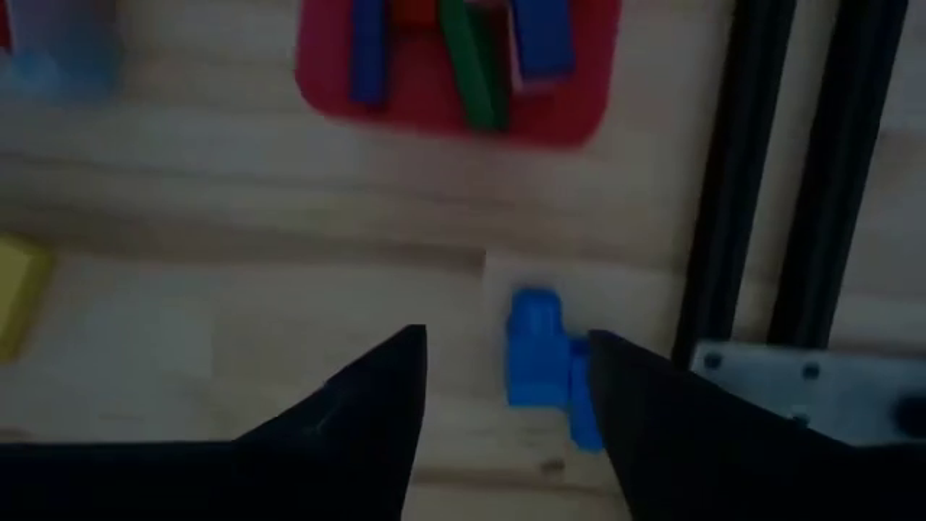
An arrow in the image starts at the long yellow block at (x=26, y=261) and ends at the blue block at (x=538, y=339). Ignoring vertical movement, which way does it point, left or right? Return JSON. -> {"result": "right"}
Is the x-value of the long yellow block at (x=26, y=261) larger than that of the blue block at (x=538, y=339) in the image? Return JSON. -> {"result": "no"}
